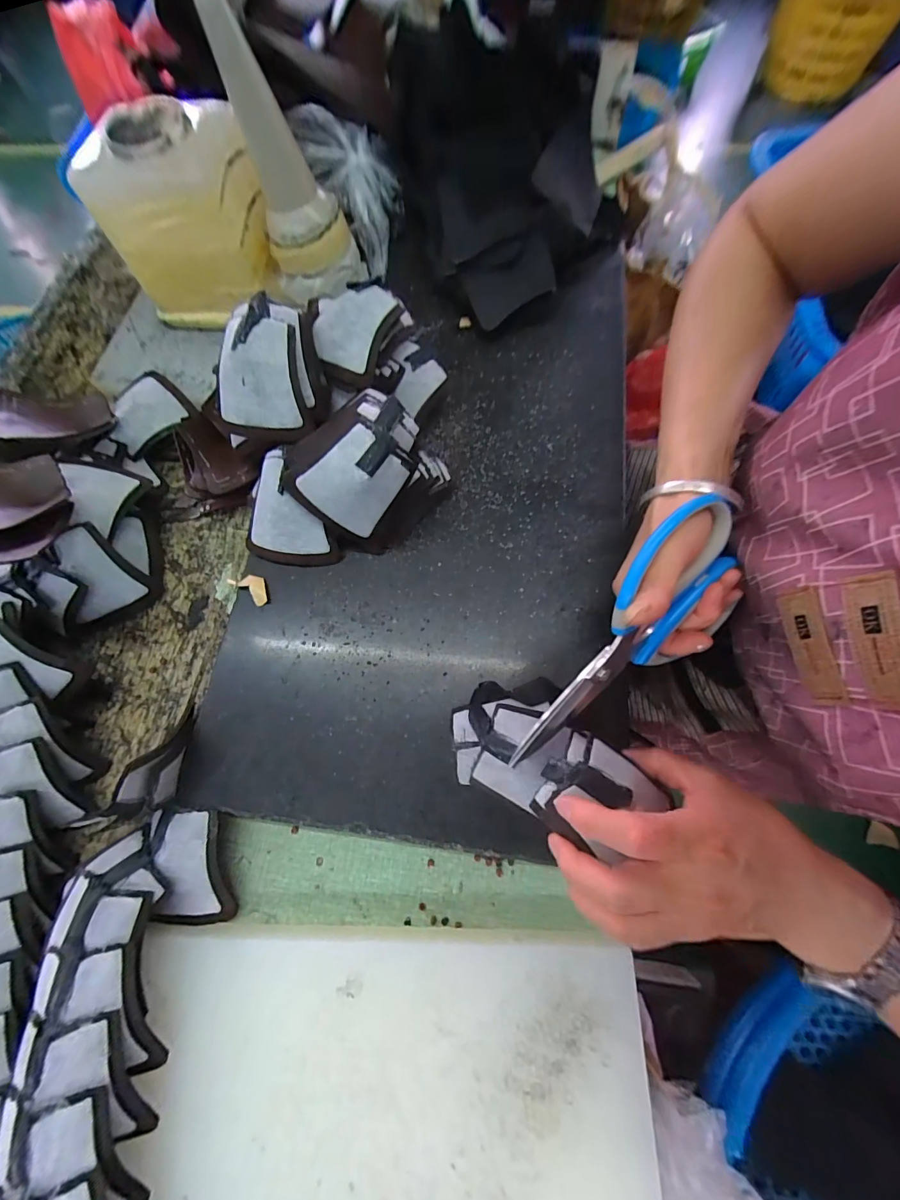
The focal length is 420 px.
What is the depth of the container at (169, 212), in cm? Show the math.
Edges: (114, 108), (246, 301)
Real size ≈ 20.8 cm
Apparent size = sqrt((246 - 114)^2 + (301 - 108)^2) = 234 px
Depth = focal length * real size / apparent size = 420 * 20.8 / 234 = 37.3 cm
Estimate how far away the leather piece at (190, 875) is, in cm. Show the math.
Edges: (196, 812), (196, 925)
Real size ≈ 7.5 cm
Apparent size = 925 - 812 = 113 px
Depth = focal length * real size / apparent size = 420 * 7.5 / 113 = 27.9 cm
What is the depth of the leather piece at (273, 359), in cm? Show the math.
Edges: (265, 295), (265, 441)
Real size ≈ 10.4 cm
Apparent size = 441 - 295 = 146 px
Depth = focal length * real size / apparent size = 420 * 10.4 / 146 = 29.9 cm
